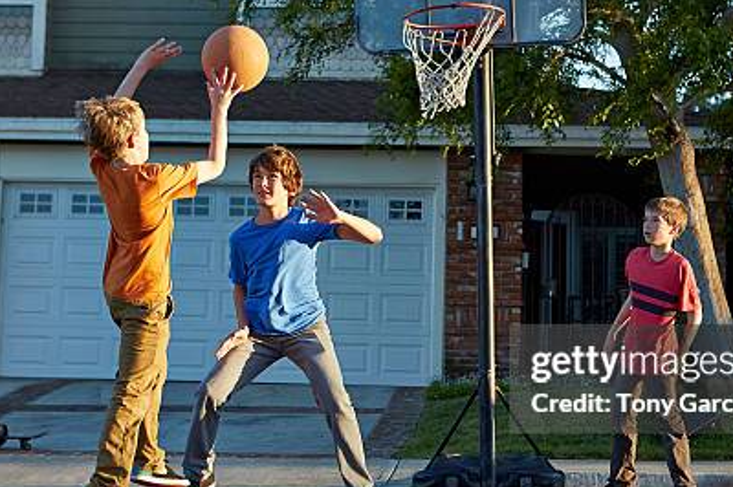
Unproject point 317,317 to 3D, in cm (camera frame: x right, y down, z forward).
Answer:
(-26, 39, 601)

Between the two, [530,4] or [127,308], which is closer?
[127,308]

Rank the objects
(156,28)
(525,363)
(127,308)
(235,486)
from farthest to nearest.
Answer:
1. (156,28)
2. (525,363)
3. (235,486)
4. (127,308)

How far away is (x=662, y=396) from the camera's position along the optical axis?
6.40m

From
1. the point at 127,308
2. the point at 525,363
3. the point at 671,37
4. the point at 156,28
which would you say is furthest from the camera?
the point at 156,28

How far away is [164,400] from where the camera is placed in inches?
497

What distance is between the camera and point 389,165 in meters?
14.2

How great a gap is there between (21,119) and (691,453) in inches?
369

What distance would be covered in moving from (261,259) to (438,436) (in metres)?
4.51

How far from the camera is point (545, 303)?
14.6 meters

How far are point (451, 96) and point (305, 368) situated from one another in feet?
9.60

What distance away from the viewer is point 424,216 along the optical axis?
47.0 feet

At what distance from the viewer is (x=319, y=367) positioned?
5867 millimetres

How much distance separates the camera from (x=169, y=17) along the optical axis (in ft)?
54.9

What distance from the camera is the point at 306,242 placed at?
586cm

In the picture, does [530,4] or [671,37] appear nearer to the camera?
[530,4]

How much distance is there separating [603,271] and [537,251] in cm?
105

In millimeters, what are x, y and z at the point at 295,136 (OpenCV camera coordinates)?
(-867, -1321, 13978)

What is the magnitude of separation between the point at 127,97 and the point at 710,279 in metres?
7.25

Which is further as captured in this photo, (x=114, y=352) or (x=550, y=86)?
(x=114, y=352)

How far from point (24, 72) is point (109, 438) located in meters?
12.2

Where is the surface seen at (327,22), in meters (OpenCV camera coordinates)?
(-0.41, -2.32, 11.94)

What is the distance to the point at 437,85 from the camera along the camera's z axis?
8115mm
